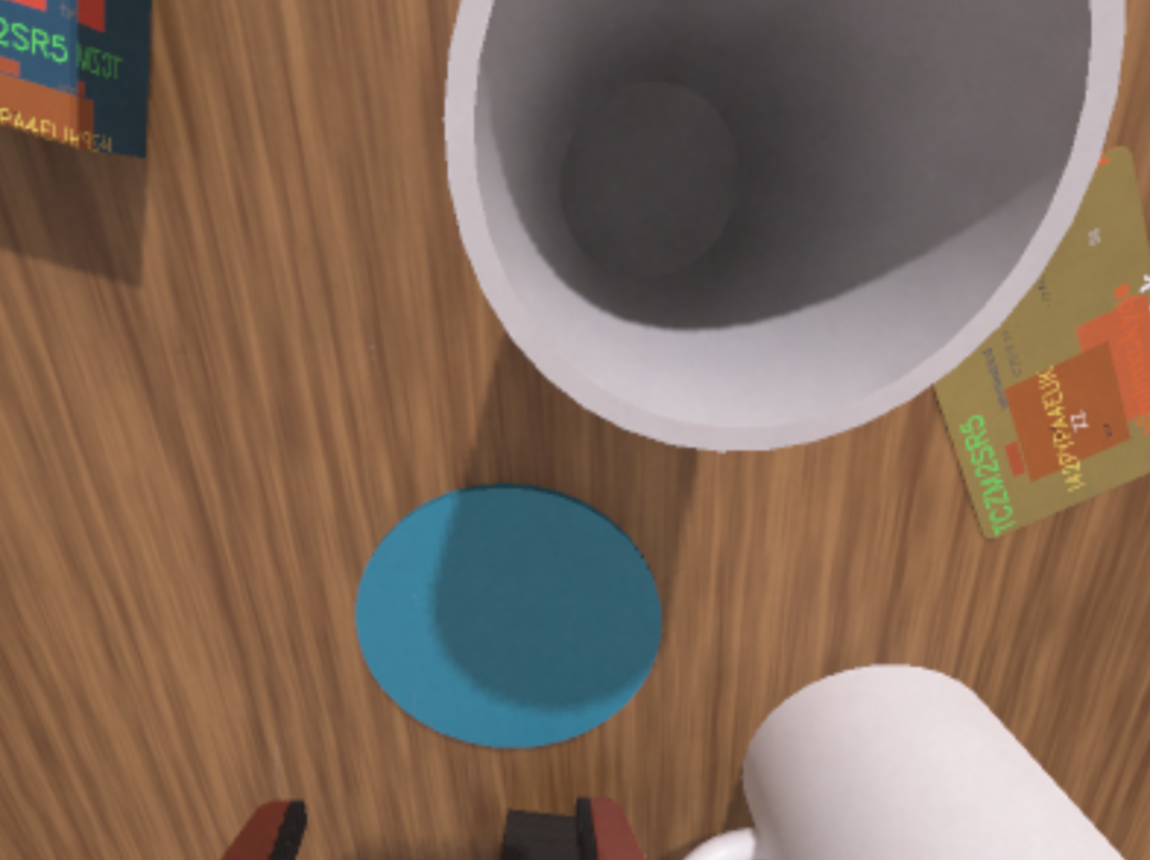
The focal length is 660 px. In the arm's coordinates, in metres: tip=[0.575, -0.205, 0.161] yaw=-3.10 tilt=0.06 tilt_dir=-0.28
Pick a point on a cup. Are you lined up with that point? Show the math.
Cup: at (771, 165)
Spot straight below the gripper: (489, 549)
Gap right in the picture ≈ 0.059 m
Gap up in the picture ≈ 0.099 m
Picture right, in the arm's axes = (cos(yaw), sin(yaw)) = (cos(-3.10), sin(-3.10)) = (-0.999, -0.042)
Picture up, in the arm's axes = (-sin(yaw), cos(yaw)) = (0.042, -0.999)
Move = gap right * picture right + gap up * picture up = 0.059 * (-0.999, -0.042) + 0.099 * (0.042, -0.999) = (-0.055, -0.101) m
Goal = tip + move = (0.575, -0.205) + (-0.055, -0.101) = (0.520, -0.306) m
Distance to move = sqrt((-0.055)^2 + (-0.101)^2) = 0.115 m
Lined up (within 0.02 m)? 0.115 >= 0.02, so no
